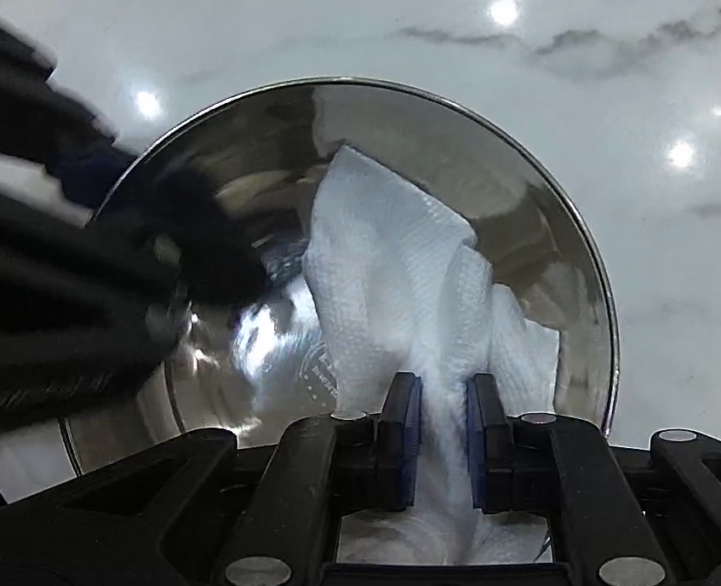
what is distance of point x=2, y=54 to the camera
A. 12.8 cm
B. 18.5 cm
A

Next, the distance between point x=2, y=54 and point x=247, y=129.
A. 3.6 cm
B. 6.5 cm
B

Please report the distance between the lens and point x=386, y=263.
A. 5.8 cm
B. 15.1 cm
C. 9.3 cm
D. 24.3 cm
B

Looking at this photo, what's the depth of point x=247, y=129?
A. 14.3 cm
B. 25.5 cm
A

